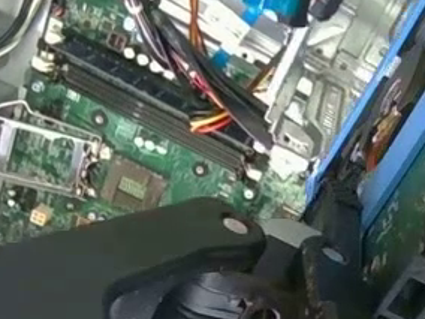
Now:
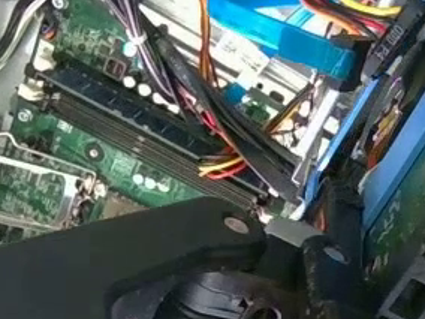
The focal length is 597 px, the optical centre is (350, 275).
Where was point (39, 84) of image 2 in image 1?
[50, 57]
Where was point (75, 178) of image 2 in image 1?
[83, 143]
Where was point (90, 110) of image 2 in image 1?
[95, 79]
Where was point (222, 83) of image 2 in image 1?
[210, 52]
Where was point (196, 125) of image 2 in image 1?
[188, 86]
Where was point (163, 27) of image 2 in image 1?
[157, 0]
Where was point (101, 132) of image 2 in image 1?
[105, 99]
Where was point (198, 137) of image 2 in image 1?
[190, 101]
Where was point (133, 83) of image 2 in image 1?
[133, 54]
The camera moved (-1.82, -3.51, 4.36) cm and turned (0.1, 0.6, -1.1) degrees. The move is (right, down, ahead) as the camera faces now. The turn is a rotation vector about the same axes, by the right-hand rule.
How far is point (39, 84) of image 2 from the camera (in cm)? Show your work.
Same point in image 1: (50, 57)
Lens distortion: small
Without the rotation = (50, 57) rotated by (-0.1, -0.6, 1.1) degrees = (47, 51)
Parallax in y = 51 - 84 = -33 px
Pixels from centre = 51 - 275 = -224 px
Depth = (focal length * move down - pixels from centre * move ahead) / parallax = (597 * (-3.51) - (-224) * 4.36) / (-33) = (-2095.47 - (-976.64)) / (-33) = -1118.83 / (-33) = 33.9 cm
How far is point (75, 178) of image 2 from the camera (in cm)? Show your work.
Same point in image 1: (83, 143)
Lens distortion: small
Without the rotation = (83, 143) rotated by (-0.1, -0.6, 1.1) degrees = (78, 138)
Parallax in y = 138 - 178 = -40 px
Pixels from centre = 138 - 275 = -137 px
Depth = (focal length * move down - pixels from centre * move ahead) / parallax = (597 * (-3.51) - (-137) * 4.36) / (-40) = (-2095.47 - (-597.32)) / (-40) = -1498.15 / (-40) = 37.5 cm
